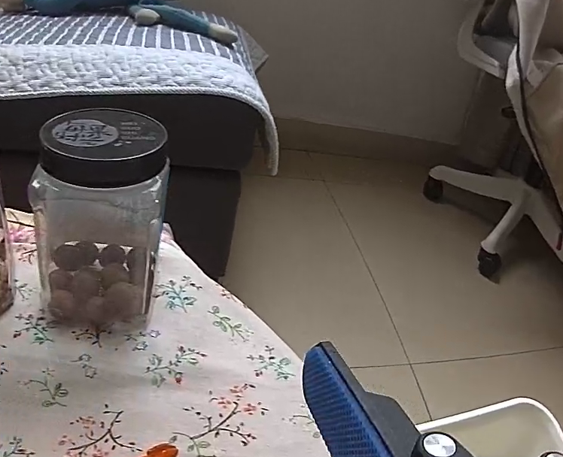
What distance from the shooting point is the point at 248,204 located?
104.4 cm

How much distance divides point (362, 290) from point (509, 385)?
14.11 inches

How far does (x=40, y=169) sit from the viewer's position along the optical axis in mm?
284

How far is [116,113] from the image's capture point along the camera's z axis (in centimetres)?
33.6

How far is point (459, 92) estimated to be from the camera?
1.360m

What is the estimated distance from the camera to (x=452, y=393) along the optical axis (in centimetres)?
73.5

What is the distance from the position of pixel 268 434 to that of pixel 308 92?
1.081 m

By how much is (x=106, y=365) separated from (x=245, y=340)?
0.126 metres

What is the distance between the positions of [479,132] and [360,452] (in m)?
1.459

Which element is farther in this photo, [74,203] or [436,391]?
[436,391]

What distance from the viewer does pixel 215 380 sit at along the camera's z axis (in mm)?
345

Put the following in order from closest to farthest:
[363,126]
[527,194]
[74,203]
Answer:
1. [74,203]
2. [527,194]
3. [363,126]

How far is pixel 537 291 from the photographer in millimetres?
1051

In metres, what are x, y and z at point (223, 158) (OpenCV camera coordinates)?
(-0.078, -0.094, 0.622)

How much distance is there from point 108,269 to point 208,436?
14.3cm

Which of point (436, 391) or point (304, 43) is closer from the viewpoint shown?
point (436, 391)

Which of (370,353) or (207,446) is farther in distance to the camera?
(370,353)

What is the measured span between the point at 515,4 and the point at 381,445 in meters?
1.142

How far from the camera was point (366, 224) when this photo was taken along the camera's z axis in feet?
3.589

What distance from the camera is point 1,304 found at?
0.330 metres

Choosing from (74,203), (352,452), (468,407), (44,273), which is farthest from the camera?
(468,407)

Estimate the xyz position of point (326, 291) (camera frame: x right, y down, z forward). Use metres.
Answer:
(0.087, 0.116, 0.870)

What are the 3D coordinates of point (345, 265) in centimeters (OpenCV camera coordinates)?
(13.4, 7.5, 94.9)
